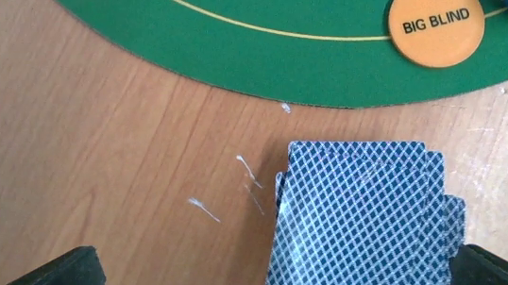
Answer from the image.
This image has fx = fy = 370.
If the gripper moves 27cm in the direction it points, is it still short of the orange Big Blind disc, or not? no
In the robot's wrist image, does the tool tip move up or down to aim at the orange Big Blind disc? For the fingers to point right at the orange Big Blind disc, the wrist-cam view says move up.
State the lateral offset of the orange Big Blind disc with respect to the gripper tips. Seen from the wrist camera, the orange Big Blind disc is offset from the fingertips by 8.3cm to the right.
